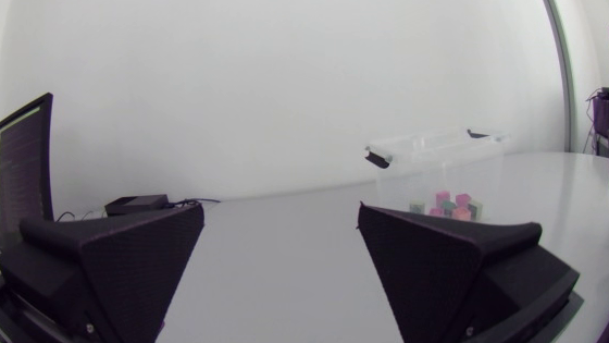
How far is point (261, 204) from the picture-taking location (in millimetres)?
754

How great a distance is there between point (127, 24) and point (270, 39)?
23.88 inches

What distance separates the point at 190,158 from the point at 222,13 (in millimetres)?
516

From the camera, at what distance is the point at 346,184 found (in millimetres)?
814

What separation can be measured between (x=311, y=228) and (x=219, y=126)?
454mm

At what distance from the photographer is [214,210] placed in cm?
73.8

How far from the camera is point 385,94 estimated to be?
0.746 metres

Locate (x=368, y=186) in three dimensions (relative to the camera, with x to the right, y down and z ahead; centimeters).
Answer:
(20.4, 5.1, 77.1)

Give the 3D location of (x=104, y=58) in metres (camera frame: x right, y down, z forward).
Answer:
(-0.811, -0.447, 0.682)

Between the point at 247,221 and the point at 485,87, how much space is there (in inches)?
38.55

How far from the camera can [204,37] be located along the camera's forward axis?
0.689 meters

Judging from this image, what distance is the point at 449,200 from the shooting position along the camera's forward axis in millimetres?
385

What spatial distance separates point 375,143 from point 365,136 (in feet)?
0.892

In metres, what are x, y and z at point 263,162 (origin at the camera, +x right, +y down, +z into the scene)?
(-0.132, -0.028, 0.794)

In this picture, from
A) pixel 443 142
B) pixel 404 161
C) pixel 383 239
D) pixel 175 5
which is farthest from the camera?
pixel 175 5

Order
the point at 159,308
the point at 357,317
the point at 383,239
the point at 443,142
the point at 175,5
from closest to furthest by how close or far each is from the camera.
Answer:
the point at 159,308, the point at 383,239, the point at 357,317, the point at 443,142, the point at 175,5

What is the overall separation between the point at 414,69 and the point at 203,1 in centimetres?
76.9

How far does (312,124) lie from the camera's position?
767 millimetres

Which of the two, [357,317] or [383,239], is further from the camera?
[357,317]

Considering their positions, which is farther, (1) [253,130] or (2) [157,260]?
(1) [253,130]

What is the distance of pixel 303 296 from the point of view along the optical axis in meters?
0.333

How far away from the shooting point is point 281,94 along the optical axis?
743mm

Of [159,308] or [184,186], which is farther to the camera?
[184,186]
